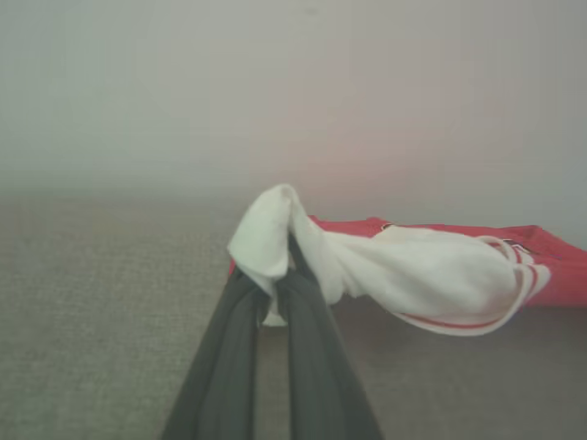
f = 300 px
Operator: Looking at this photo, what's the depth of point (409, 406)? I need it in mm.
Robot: 184 mm
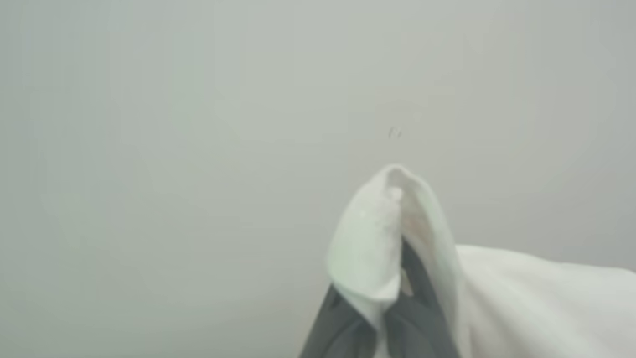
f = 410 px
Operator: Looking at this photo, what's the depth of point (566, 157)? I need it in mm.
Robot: 508 mm
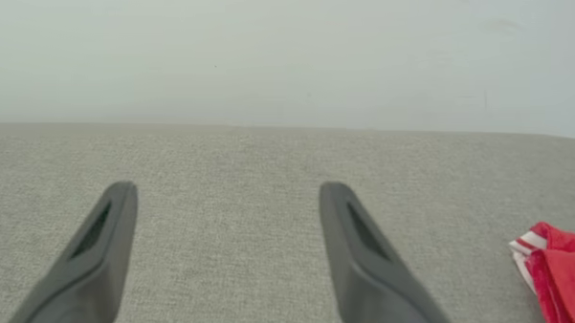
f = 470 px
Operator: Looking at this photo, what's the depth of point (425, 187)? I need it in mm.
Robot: 421 mm
